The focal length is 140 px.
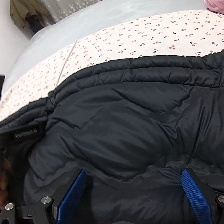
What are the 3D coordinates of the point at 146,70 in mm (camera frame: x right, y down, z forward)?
(47, -59, 194)

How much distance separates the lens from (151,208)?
101mm

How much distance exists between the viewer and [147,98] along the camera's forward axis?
16.6 centimetres

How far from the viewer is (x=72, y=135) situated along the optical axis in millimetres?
172

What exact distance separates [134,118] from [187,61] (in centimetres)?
12.4

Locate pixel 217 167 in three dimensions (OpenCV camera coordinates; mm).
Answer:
(102, 53, 105)

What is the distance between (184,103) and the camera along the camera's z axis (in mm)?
149

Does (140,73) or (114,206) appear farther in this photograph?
(140,73)

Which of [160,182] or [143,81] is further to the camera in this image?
[143,81]

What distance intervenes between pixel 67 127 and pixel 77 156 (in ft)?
0.164

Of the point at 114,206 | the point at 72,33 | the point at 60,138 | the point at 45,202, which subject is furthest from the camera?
the point at 72,33

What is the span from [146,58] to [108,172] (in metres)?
0.173

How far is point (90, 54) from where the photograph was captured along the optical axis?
1.243 ft

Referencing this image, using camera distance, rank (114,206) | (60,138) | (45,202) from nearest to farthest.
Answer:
1. (45,202)
2. (114,206)
3. (60,138)

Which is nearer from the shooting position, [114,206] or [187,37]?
[114,206]

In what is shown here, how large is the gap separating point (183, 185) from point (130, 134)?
7.1 centimetres

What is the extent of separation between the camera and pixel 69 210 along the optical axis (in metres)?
0.073

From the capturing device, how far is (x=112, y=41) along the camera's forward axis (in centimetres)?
37.7

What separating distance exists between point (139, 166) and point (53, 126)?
13.9 cm

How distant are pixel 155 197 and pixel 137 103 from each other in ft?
0.353

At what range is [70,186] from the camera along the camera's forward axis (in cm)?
8.8

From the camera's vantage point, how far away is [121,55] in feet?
1.011

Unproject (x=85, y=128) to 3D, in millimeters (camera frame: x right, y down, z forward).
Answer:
(-32, 19, 171)
